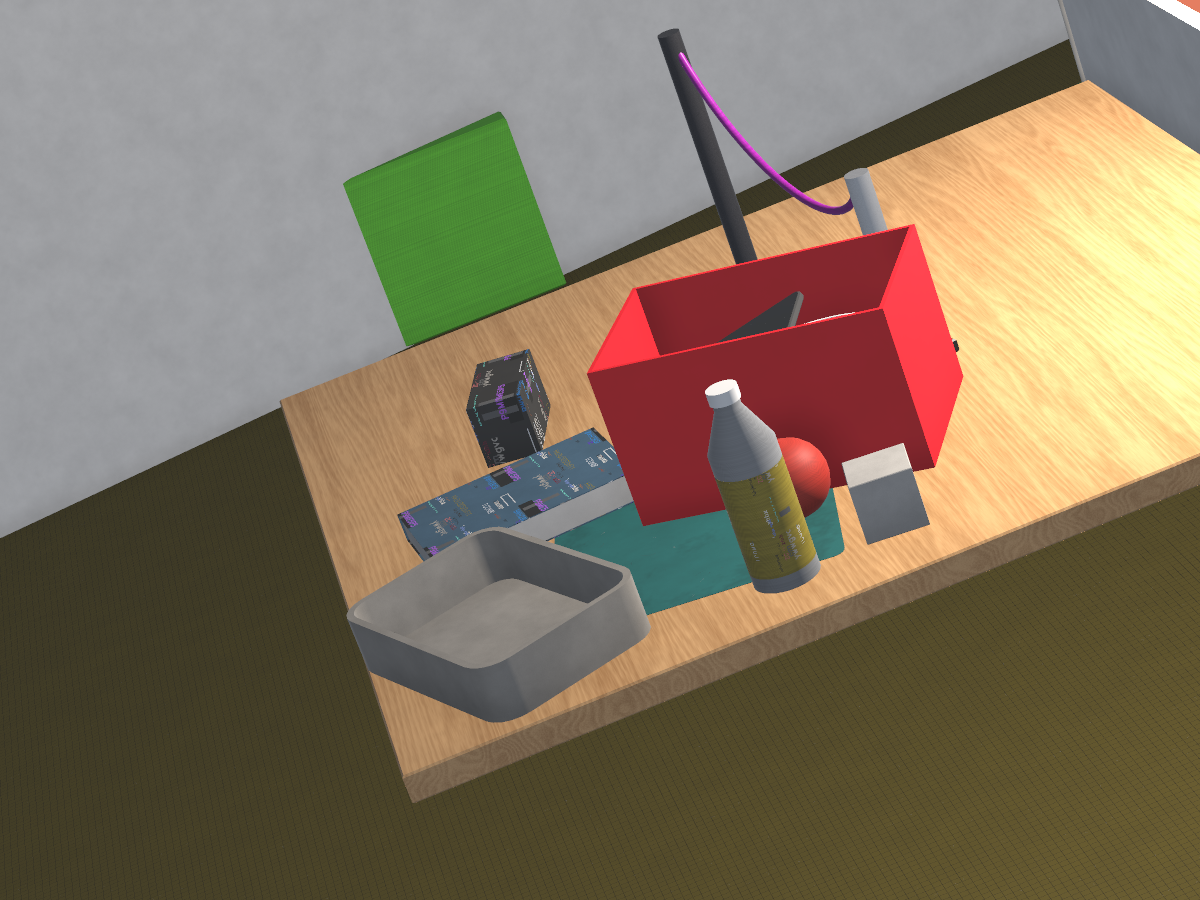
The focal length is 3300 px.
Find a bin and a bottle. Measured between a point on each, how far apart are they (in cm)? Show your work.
Bin: pixel (499, 623), depth ≈ 313.5 cm
Bottle: pixel (758, 495), depth ≈ 296.0 cm
Offset in the image plane ≈ 26.8 cm
Depth offset = 313.5 - 296.0 = 17.5 cm
Distance = sqrt(offset in the image plane^2 + depth offset^2) = sqrt(26.8^2 + 17.5^2) = 32.0 cm
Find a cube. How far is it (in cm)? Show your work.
Location: (885, 493)
Edges: (871, 453), (898, 534)
Apparent span = sqrt((898 - 871)^2 + (534 - 453)^2) = 85 px
Physical span ≈ 8.0 cm
Distance = focal length * physical span / apparent span = 3300 * 8.0 / 85 = 310.6 cm
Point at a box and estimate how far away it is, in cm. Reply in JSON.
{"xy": [508, 408], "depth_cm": 347.4}
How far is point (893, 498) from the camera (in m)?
3.011
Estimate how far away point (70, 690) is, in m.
5.550
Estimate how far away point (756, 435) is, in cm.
295.1
